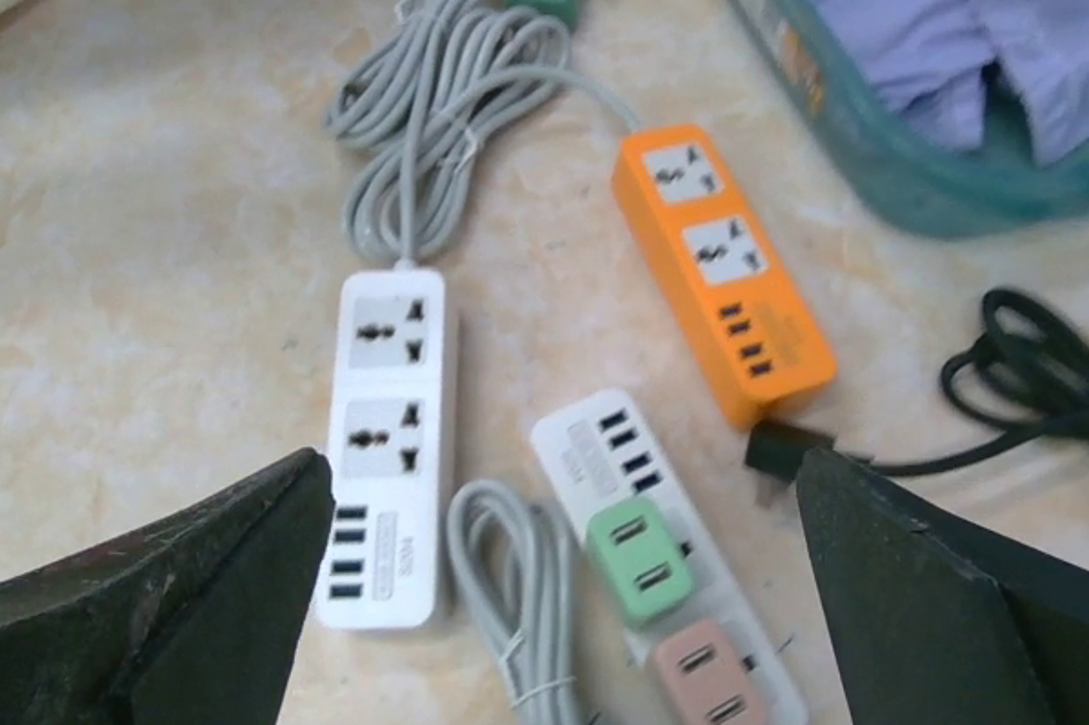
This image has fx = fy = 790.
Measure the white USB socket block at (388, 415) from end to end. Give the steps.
Real size: about 15.6 cm
Endpoints: (380, 629), (394, 271)
Apparent size = sqrt((394 - 380)^2 + (629 - 271)^2) = 358 px
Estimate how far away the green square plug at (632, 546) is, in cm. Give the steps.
Real size: about 4.1 cm
Endpoints: (611, 506), (668, 613)
Apparent size = sqrt((668 - 611)^2 + (613 - 506)^2) = 121 px
Distance from the camera = focal length * real size / apparent size = 790 * 4.1 / 121 = 26.8 cm
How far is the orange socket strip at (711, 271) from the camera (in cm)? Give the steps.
Real size: about 5.6 cm
Endpoints: (665, 295), (769, 243)
Apparent size = sqrt((769 - 665)^2 + (295 - 243)^2) = 116 px
Distance from the camera = focal length * real size / apparent size = 790 * 5.6 / 116 = 38.1 cm
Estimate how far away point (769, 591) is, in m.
0.341
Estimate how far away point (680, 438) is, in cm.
37.1
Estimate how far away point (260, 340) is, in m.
0.395
